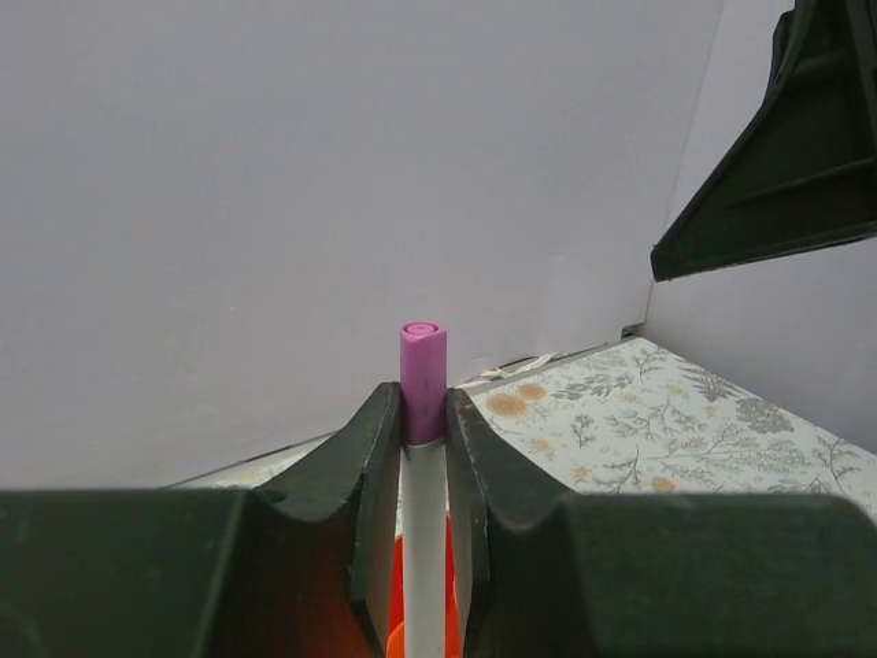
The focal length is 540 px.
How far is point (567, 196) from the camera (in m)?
0.583
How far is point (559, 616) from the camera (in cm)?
3.5
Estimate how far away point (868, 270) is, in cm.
50.9
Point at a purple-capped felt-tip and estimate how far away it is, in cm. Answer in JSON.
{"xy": [421, 339], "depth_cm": 13.6}
